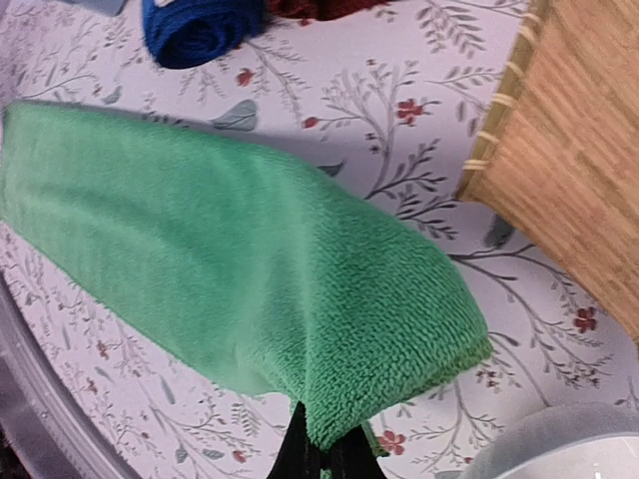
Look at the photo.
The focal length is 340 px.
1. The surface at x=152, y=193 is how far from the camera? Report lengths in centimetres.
20.5 cm
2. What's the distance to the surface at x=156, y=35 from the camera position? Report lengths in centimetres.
13.8 cm
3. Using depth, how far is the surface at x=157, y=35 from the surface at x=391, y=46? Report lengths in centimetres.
12.0 cm
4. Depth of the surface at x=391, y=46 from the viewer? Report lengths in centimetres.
15.2 cm
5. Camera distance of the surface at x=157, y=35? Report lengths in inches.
5.4 in
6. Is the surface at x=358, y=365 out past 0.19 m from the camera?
no
